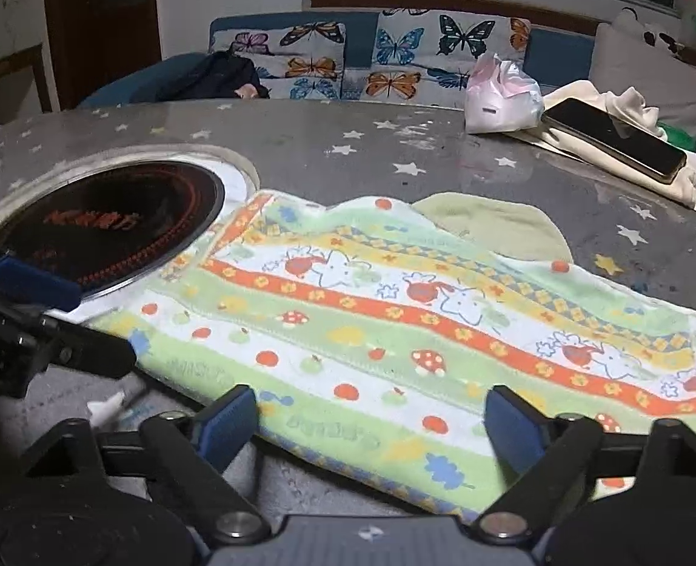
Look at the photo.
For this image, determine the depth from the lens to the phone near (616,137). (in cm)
40.3 centimeters.
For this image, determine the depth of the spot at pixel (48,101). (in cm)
224.6 centimeters.
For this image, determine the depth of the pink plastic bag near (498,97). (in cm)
42.6 centimeters.
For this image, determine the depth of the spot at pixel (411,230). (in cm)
24.9 centimeters.
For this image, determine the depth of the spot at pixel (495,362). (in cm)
17.5 centimeters.
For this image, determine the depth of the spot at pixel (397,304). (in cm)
19.9 centimeters.
